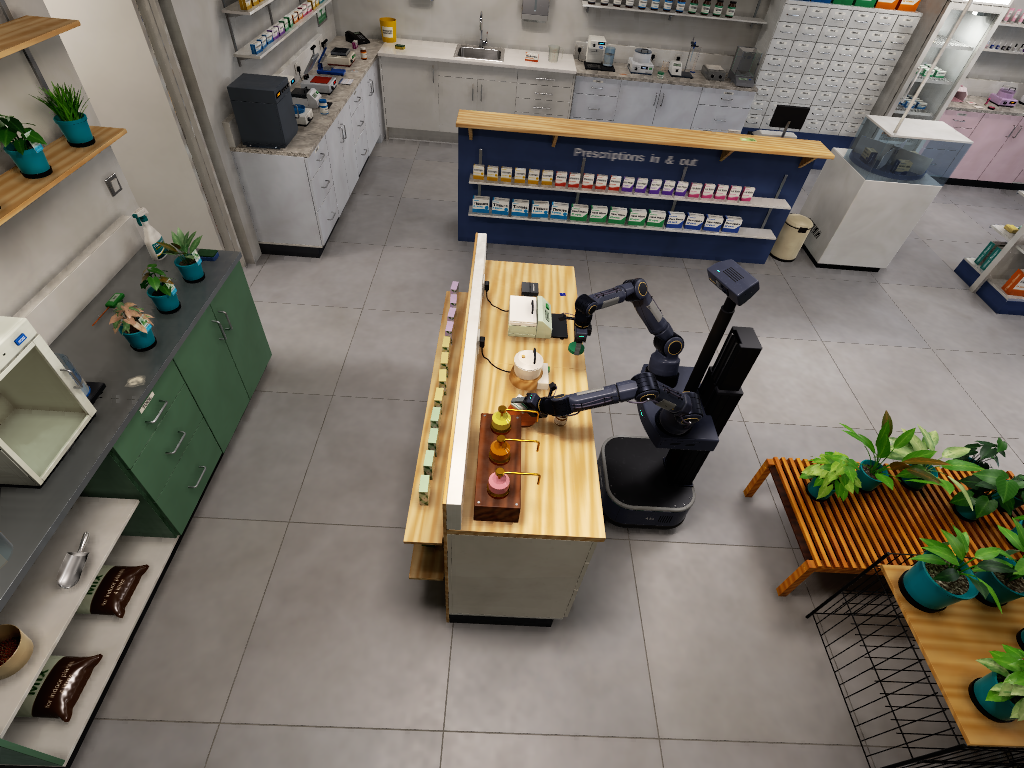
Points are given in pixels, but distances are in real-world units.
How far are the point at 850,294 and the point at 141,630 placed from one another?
552.2 centimetres

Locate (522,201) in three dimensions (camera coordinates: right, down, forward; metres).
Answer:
(0.087, -1.519, 4.372)

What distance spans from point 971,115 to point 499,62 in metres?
5.33

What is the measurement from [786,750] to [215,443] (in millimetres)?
3041

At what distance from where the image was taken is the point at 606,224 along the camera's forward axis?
445.5 centimetres

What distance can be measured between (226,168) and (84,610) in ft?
9.61

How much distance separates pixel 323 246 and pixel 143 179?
1.29 metres

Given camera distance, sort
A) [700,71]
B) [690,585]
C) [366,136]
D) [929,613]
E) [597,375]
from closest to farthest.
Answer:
[929,613], [690,585], [597,375], [366,136], [700,71]

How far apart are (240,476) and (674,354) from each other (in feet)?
7.86

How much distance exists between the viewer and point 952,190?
21.089 feet

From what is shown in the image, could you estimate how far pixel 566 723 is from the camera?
2.21 metres

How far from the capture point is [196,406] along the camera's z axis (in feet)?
8.46

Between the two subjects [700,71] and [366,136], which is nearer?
[366,136]

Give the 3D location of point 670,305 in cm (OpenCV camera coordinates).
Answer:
(130.7, -64.7, 433.0)

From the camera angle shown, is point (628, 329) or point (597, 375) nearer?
point (597, 375)

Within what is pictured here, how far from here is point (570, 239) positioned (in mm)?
4737

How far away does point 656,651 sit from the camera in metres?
2.44

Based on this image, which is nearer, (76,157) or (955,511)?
(76,157)

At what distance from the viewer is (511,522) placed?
1.86 meters

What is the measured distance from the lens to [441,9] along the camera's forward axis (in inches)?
225.36

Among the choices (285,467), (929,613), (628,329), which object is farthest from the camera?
(628,329)

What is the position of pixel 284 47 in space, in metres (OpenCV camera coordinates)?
(-1.982, -2.931, 4.574)

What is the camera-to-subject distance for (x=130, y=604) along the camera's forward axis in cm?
229.3
